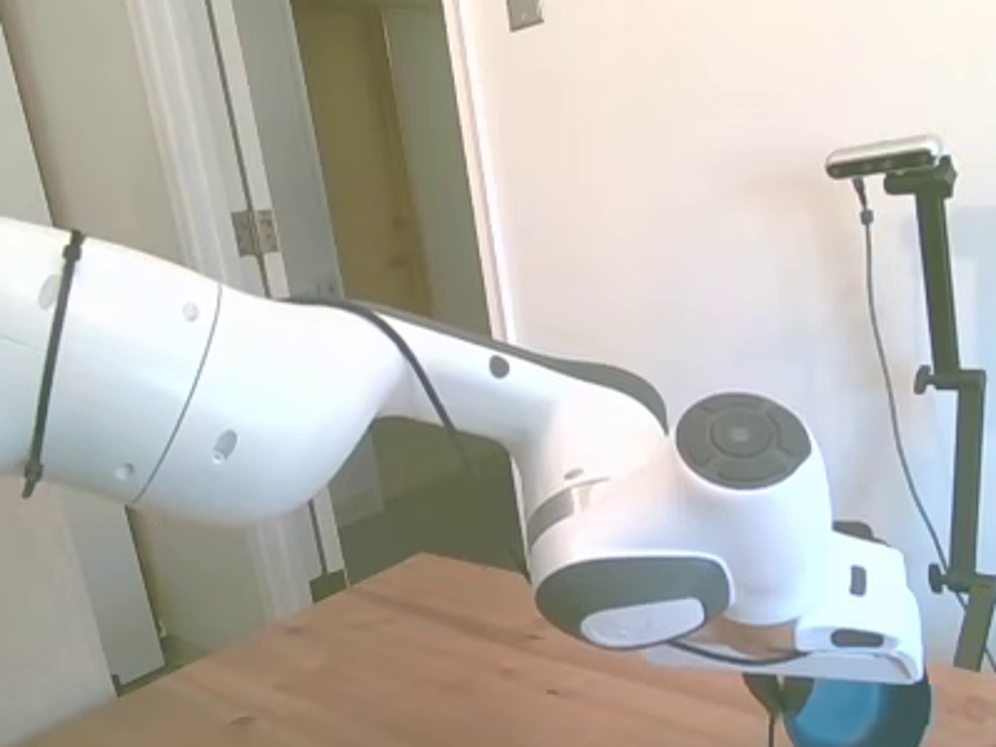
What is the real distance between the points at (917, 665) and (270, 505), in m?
0.42
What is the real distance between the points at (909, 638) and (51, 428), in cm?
49.2
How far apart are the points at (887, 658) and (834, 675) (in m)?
0.05
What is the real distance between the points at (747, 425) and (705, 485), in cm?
4.2
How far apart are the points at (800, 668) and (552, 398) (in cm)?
25.9
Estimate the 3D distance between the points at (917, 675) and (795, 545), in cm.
18.2
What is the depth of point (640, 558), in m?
0.52
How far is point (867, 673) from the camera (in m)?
0.66
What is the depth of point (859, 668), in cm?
65.3
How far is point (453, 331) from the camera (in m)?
0.56
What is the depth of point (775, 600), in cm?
56.7
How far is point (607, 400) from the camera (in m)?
0.60
